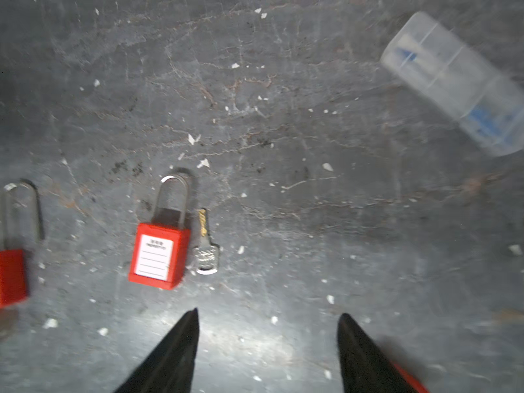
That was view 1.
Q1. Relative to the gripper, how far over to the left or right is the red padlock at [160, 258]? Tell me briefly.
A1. For the red padlock at [160, 258]: 8.5 centimetres left.

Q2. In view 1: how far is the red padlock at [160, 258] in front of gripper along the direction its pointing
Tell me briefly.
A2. 7.8 centimetres forward.

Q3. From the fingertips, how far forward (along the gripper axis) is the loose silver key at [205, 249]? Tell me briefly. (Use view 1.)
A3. Roughly 9.4 centimetres.

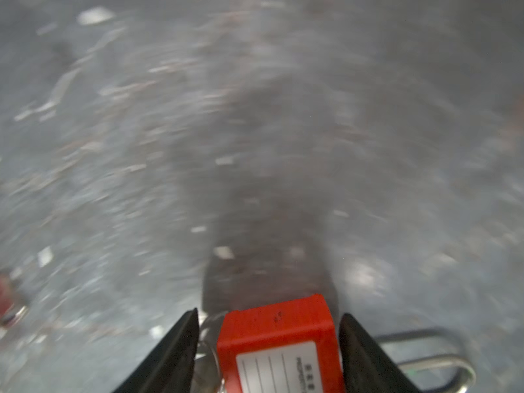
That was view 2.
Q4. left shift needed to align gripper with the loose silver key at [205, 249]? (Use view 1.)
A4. yes

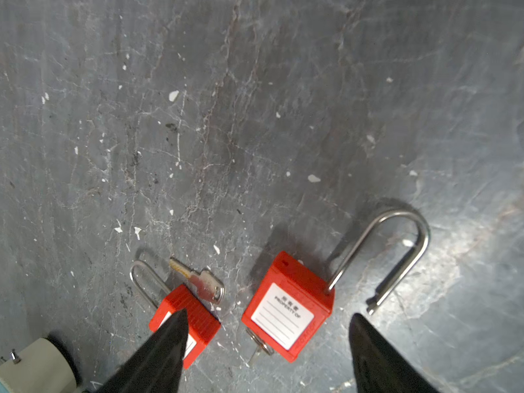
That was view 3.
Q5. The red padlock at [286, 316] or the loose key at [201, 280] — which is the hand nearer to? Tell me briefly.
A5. The red padlock.

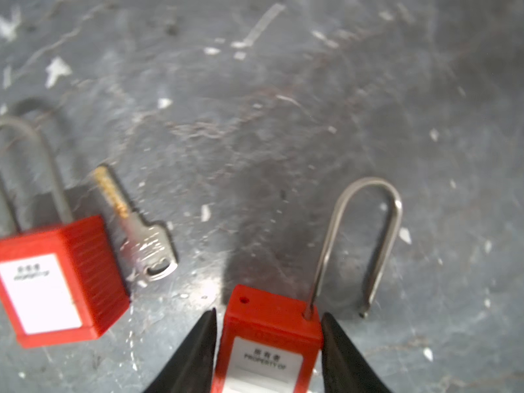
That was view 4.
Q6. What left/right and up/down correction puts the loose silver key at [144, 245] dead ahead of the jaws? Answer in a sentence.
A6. I'd say 5.5 centimetres left and 2.3 centimetres up.

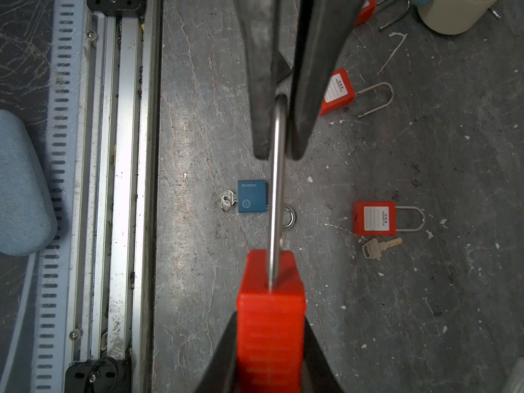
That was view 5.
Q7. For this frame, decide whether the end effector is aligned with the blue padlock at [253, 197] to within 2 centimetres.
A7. no

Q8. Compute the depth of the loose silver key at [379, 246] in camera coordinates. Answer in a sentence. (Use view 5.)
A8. The depth is 28.2 centimetres.

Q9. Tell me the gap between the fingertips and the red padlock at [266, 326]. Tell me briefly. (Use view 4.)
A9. Looks like 1.6 centimetres.

